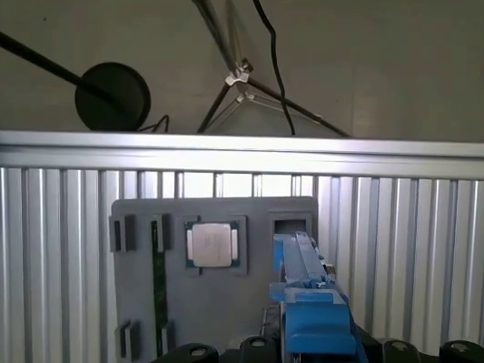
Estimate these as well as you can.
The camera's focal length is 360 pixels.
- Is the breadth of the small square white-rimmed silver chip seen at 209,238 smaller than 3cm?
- Nope
